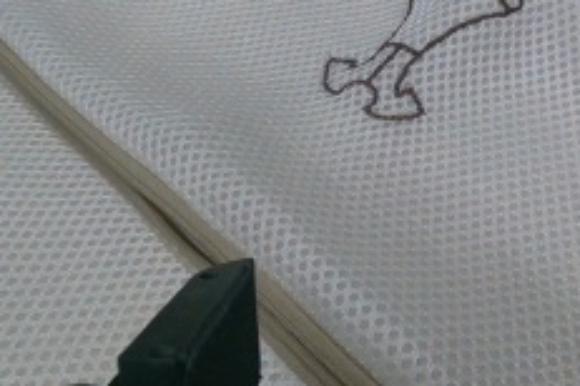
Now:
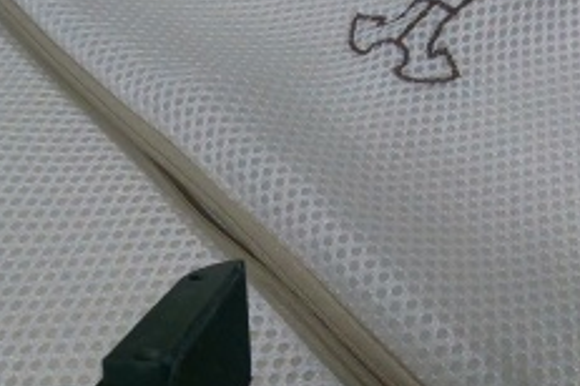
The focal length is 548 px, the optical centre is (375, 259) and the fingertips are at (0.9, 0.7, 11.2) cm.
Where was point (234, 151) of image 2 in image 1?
[216, 185]
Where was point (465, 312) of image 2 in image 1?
[429, 327]
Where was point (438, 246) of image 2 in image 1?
[404, 269]
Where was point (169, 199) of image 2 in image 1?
[156, 230]
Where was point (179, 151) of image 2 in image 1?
[165, 185]
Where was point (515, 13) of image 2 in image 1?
[474, 56]
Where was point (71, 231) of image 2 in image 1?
[64, 261]
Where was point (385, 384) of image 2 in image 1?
out of view
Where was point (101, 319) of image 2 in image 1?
[93, 342]
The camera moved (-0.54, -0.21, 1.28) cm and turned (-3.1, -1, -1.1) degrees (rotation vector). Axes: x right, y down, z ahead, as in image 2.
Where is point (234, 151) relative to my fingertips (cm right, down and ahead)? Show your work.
In image 1: (216, 185)
Lens distortion: small
With the camera's turn undone = (216, 185) rotated by (3.1, 1, 1.1) degrees = (227, 152)
Shift in x = 227 - 234 = -7 px, too small to triangulate
Depth by eye ~ 16.1 cm
Right of the camera = (x - centre x) * depth / focal length = (234 - 375) * 16.1 / 548 = -4.1 cm
Down from the camera = (y - centre y) * depth / focal length = (151 - 259) * 16.1 / 548 = -3.2 cm
From the fingertips = (right, down, depth) - fingertips = (-4.1, -3.2, 16.1) - (0.9, 0.7, 11.2) = (-5.0, -3.9, 4.9) cm
Would closing now pinch that exact spot? no
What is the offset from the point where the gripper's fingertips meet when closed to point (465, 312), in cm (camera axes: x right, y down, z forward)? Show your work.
In image 1: (429, 327)
Lens distortion: small
With the camera's turn undone = (429, 327) rotated by (3.1, 1, 1.1) degrees = (437, 298)
Shift in x = 437 - 465 = -28 px
Pixels from centre = 437 - 375 = 62 px
Depth = (focal length * move right - pixels from centre * move ahead) / shift = (548 * (-0.54) - 62 * 1.28) / (-28) = (-295.92 - 79.36) / (-28) = -375.28 / (-28) = 13.4 cm
Right of the camera = (x - centre x) * depth / focal length = (465 - 375) * 13.4 / 548 = 2.2 cm
Down from the camera = (y - centre y) * depth / focal length = (312 - 259) * 13.4 / 548 = 1.3 cm
From the fingertips = (right, down, depth) - fingertips = (2.2, 1.3, 13.4) - (0.9, 0.7, 11.2) = (1.3, 0.6, 2.2) cm
Would closing now pinch that exact spot? no
